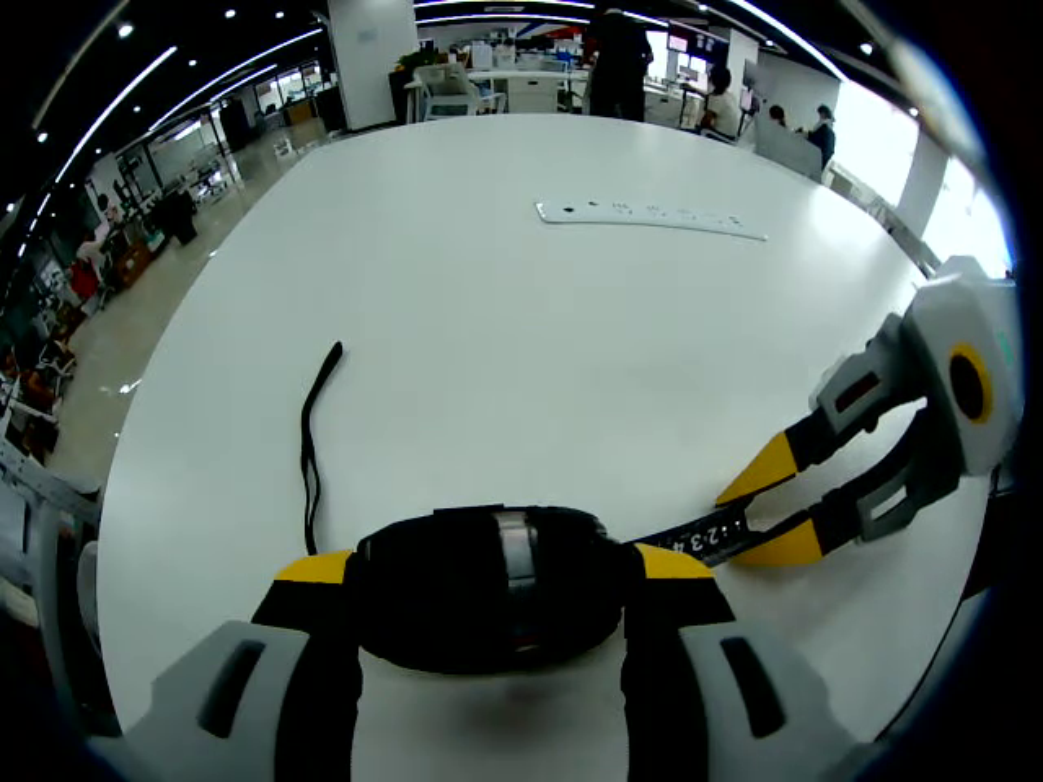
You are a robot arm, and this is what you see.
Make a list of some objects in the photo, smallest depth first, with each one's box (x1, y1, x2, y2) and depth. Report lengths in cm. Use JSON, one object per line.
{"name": "white desk", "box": [98, 116, 986, 740], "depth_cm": 19.6}
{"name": "white power strip", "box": [535, 200, 768, 241], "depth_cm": 30.8}

